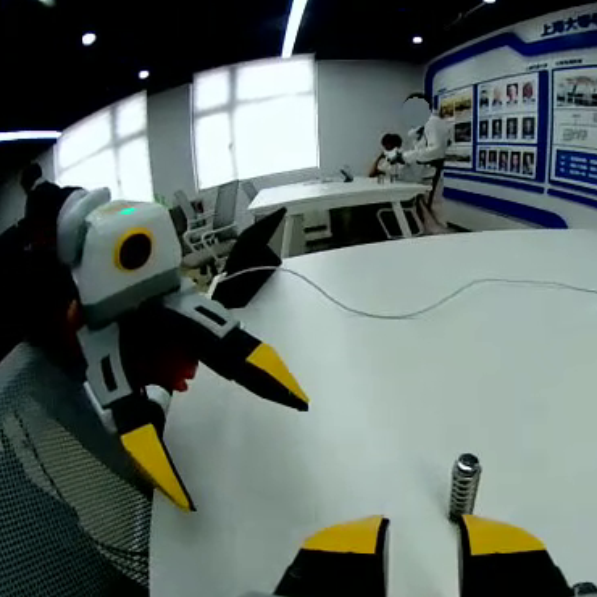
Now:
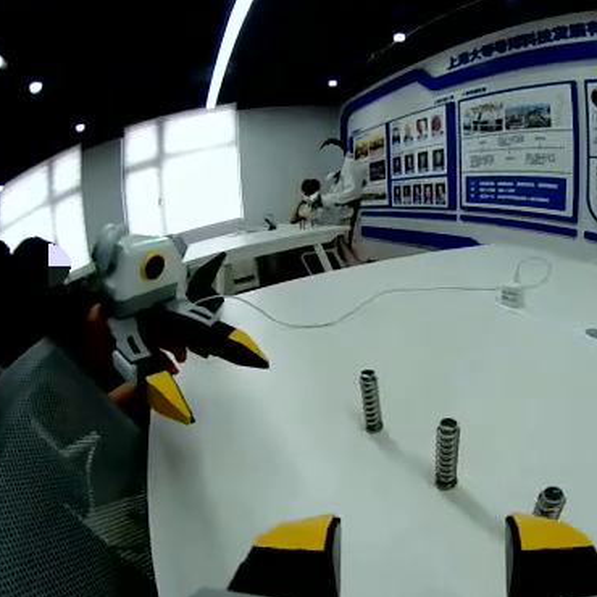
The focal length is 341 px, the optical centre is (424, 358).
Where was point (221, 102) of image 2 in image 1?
[298, 51]
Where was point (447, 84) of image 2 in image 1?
[541, 51]
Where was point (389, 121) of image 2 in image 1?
[477, 83]
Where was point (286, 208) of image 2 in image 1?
[364, 161]
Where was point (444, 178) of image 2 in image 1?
[533, 148]
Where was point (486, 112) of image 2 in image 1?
[582, 84]
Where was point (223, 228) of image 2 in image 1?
[297, 175]
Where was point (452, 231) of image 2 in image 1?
[537, 204]
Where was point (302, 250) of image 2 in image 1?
[378, 207]
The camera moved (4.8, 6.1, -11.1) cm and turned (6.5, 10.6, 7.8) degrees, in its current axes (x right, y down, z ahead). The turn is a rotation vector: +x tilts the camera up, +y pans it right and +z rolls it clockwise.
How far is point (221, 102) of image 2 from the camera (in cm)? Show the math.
Match in image 1: (298, 51)
Lens distortion: too large to triangulate
Estimated depth ≈ 291.1 cm
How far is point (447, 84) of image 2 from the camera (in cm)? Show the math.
Match in image 1: (541, 51)
Lens distortion: too large to triangulate
Estimated depth ≈ 242.4 cm
